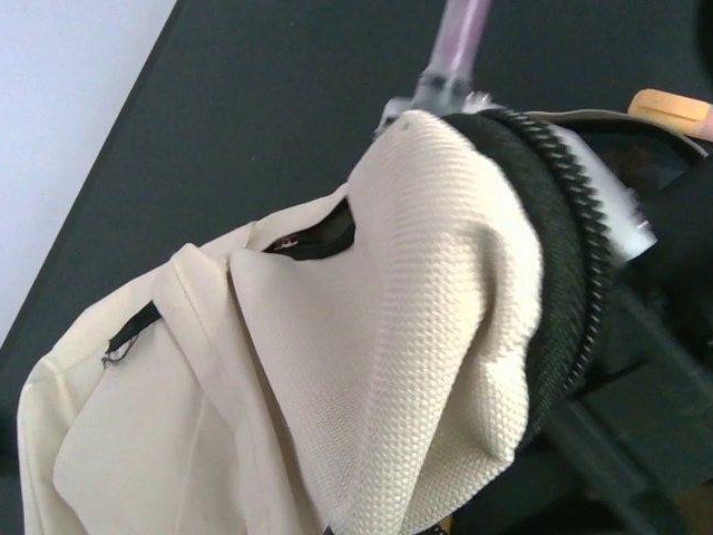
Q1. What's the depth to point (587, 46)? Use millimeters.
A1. Roughly 368 mm.

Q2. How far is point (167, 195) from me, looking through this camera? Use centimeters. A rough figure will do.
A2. 46 cm.

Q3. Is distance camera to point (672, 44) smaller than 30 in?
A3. Yes.

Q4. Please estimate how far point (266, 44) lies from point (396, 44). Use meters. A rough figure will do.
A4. 0.14 m

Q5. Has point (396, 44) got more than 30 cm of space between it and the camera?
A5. Yes.

